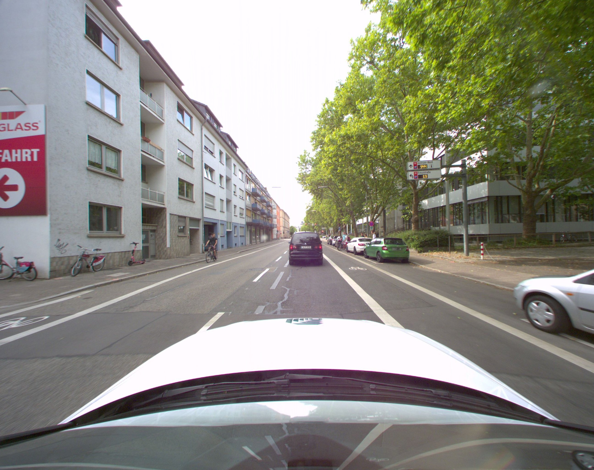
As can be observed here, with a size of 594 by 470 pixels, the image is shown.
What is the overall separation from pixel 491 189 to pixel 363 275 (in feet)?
86.2

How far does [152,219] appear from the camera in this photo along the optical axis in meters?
15.1

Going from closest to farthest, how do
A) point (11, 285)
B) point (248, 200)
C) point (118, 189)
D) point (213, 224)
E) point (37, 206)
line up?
point (11, 285) < point (37, 206) < point (118, 189) < point (213, 224) < point (248, 200)

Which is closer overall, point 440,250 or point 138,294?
point 138,294

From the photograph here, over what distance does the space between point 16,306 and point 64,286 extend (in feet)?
6.58

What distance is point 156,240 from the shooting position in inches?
591

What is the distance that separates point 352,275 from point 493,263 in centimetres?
760

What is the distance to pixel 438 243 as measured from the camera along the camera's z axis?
15.8 m

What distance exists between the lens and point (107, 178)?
10.5 m

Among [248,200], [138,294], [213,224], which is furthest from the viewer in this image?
[248,200]

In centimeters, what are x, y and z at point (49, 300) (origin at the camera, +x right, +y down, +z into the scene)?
(-657, 173, 581)

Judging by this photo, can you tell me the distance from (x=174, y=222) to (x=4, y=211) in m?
8.05

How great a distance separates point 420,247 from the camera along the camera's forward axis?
15.8m

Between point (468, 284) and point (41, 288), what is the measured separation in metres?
13.4

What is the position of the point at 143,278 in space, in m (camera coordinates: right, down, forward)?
(-6.13, 1.74, 8.65)

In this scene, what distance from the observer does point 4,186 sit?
323 inches

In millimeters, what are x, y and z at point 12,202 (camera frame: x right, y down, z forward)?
(-10652, -1112, 8192)

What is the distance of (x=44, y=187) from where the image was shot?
819cm

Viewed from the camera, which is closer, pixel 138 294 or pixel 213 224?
pixel 138 294

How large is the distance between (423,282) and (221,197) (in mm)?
22909

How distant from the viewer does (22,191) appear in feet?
26.8

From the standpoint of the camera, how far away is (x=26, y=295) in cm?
619

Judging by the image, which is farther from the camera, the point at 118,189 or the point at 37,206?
the point at 118,189
